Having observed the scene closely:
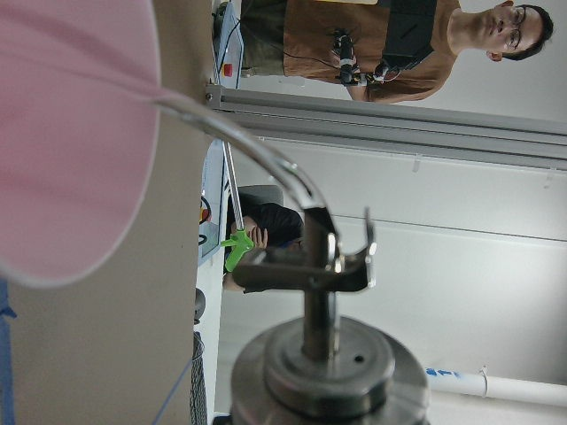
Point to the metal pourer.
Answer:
(267, 150)

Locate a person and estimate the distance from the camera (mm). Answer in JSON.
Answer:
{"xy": [312, 40], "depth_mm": 1481}

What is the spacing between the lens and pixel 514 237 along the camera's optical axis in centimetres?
251.8

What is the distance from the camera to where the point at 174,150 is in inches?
19.16

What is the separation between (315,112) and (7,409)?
0.453m

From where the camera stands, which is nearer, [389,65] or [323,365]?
[323,365]

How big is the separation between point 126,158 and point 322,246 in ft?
0.357

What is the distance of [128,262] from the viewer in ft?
1.292

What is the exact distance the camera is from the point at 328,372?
178 mm

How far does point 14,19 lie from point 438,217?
2628 millimetres

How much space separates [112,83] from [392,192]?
2.505 metres

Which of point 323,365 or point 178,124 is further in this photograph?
point 178,124

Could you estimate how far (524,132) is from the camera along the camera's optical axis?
1.781ft

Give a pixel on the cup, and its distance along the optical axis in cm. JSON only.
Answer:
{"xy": [72, 133], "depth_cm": 11.2}

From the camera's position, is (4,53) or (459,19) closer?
(4,53)

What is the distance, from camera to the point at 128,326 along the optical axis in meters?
0.414

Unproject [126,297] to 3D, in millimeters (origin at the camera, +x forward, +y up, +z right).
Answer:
(398, -84, -154)

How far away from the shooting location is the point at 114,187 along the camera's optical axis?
110mm

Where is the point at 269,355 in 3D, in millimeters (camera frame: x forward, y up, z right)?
(195, -69, -7)

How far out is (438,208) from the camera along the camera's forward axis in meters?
2.513
